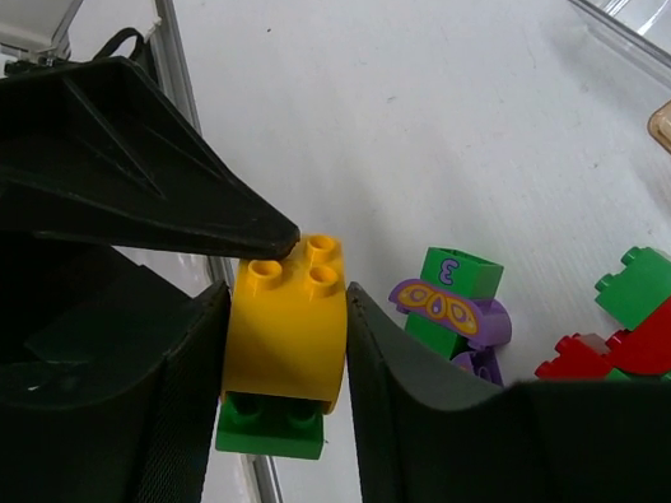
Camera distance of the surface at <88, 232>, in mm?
122 mm.
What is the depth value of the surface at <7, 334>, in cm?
15.4 cm.
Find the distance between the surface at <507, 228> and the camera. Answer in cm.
28.4 cm.
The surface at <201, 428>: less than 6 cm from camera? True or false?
False.
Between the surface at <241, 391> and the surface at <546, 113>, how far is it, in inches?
8.9 in.
